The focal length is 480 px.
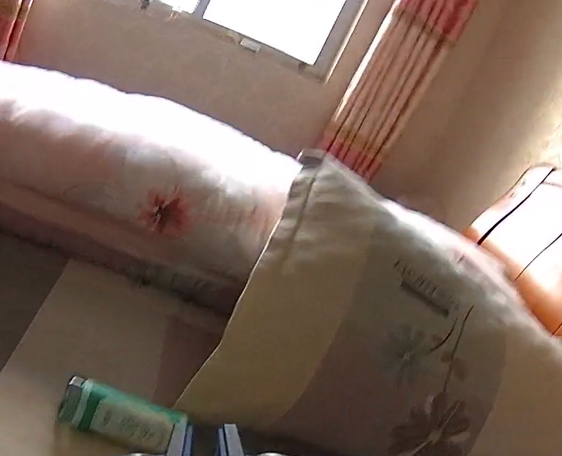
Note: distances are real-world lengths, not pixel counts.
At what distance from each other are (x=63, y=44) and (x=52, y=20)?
0.147 m

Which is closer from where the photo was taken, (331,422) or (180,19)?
(331,422)

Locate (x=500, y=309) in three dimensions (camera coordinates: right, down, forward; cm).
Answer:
(32.0, 10.3, 64.4)

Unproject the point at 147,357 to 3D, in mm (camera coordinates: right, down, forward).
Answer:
(-167, 162, 577)

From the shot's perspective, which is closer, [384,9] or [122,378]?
[122,378]

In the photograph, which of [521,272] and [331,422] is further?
[521,272]

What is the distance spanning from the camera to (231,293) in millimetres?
718

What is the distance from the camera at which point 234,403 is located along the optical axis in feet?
1.647

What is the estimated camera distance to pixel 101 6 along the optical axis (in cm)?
213.3

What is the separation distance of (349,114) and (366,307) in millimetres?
1953

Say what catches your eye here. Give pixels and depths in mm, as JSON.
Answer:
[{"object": "green bottle", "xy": [118, 413], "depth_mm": 425}, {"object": "folded pink quilt", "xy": [4, 144], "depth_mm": 605}, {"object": "floral pillow", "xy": [394, 338], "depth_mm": 535}]

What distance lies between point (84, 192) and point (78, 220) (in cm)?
5.2

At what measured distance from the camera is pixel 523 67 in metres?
2.036

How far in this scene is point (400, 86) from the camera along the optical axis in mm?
2307

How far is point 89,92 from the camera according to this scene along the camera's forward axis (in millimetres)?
860

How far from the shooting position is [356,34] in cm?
233.3

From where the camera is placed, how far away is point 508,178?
1.848 m

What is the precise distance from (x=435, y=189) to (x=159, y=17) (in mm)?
1607
